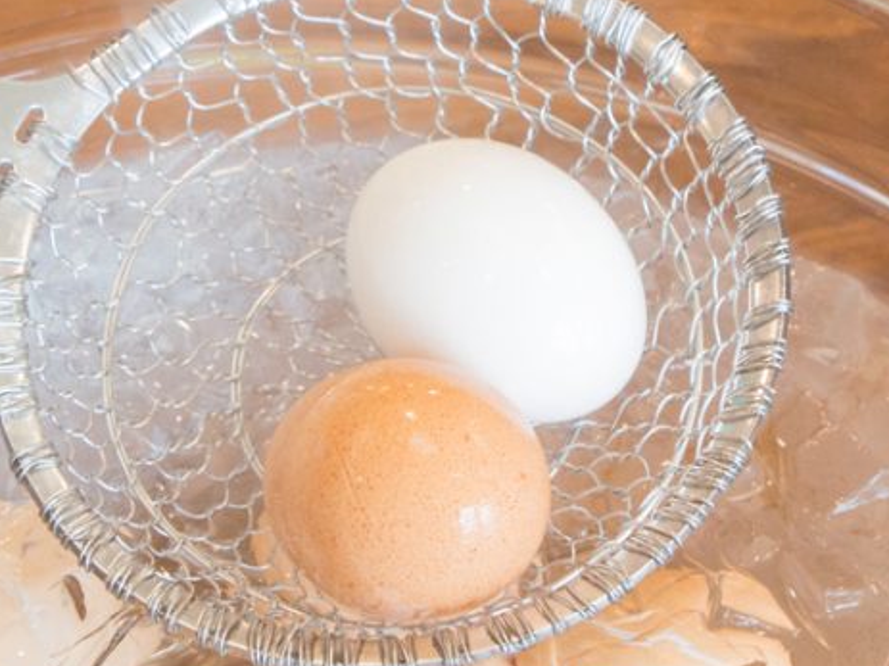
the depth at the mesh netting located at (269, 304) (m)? about 0.514 m
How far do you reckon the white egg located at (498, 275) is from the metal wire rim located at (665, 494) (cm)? about 4.5 cm
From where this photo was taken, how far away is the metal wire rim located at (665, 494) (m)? about 0.476 m
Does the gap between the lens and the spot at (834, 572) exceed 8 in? yes
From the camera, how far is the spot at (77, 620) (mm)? about 458 mm
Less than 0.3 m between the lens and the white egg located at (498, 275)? no
